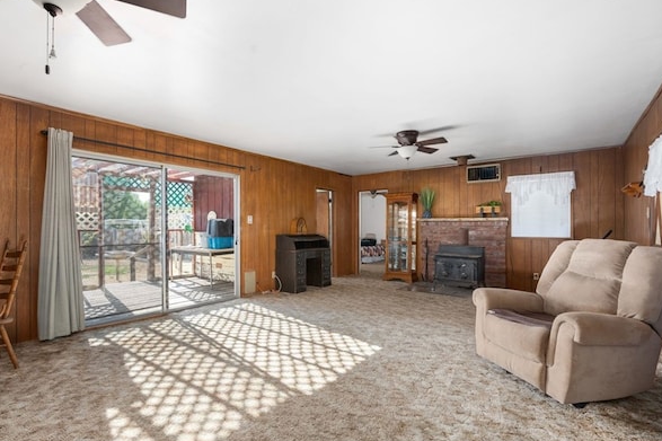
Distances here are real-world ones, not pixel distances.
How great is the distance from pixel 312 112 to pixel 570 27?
2.29 m

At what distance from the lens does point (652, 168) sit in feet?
10.5

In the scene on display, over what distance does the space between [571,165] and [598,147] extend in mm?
438

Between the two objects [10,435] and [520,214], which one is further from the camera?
[520,214]

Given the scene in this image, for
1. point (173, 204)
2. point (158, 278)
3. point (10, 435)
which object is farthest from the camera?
point (173, 204)

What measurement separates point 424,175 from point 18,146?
6403mm

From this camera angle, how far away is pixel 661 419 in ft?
6.71

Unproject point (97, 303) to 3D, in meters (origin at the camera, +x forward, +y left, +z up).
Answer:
(4.40, 3.09, -1.10)

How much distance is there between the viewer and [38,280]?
3322 mm

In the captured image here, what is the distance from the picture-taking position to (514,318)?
2495 mm

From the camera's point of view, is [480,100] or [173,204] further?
[173,204]

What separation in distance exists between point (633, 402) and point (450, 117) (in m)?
2.96

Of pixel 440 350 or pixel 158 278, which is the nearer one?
pixel 440 350

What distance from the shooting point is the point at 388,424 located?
195 centimetres

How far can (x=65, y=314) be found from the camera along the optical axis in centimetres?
339

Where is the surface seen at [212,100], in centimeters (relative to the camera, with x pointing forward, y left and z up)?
(332, 117, 118)

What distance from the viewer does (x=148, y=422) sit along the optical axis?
195 centimetres

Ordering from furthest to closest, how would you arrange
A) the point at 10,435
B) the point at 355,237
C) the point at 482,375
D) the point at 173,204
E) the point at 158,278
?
the point at 355,237
the point at 173,204
the point at 158,278
the point at 482,375
the point at 10,435

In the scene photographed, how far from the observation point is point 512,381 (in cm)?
249

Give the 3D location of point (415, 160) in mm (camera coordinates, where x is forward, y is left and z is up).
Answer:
(6492, -1606, 1139)

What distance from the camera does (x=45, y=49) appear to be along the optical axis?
2359 mm

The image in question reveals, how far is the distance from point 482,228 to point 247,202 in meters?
4.26

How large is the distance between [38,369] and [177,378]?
1.18 m
